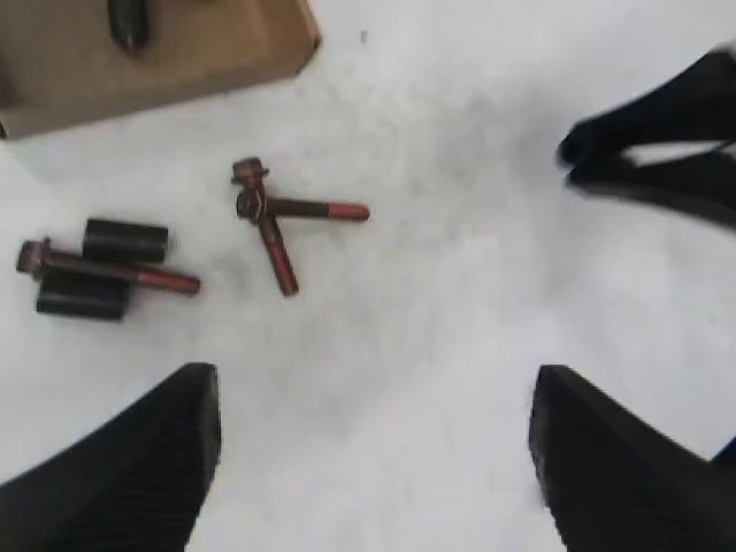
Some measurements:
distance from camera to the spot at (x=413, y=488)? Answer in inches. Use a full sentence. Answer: Seen from the camera, the spot at (x=413, y=488) lies at a depth of 11.7 in.
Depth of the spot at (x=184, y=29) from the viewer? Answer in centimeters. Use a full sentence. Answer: The spot at (x=184, y=29) is at a depth of 30.3 cm.
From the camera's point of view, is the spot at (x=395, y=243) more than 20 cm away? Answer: yes
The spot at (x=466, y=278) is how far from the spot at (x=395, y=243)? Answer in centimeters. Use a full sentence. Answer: The vector from the spot at (x=395, y=243) to the spot at (x=466, y=278) has a length of 4.9 cm.
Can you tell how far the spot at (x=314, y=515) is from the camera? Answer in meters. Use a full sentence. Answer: Measured from the camera, the spot at (x=314, y=515) is 0.276 m away.
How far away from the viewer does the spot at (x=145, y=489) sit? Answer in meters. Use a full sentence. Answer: Looking through the camera, the spot at (x=145, y=489) is about 0.085 m away.
